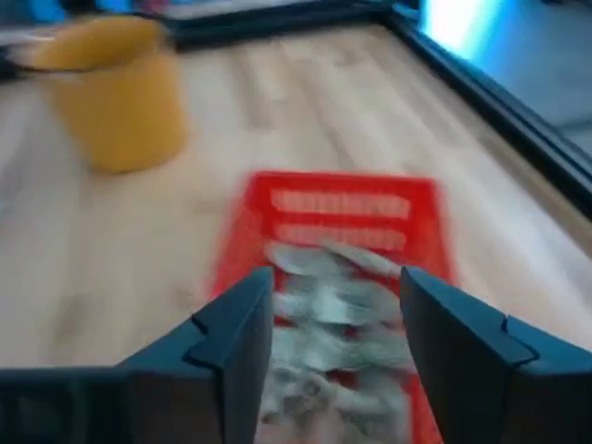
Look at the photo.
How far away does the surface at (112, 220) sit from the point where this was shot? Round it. 30 cm
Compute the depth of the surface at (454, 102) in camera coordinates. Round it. 38 cm
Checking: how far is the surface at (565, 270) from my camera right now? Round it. 24 cm
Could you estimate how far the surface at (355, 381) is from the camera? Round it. 19 cm
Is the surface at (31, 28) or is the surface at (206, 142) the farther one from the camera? The surface at (31, 28)
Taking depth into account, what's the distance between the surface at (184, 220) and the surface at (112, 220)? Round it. 6 cm
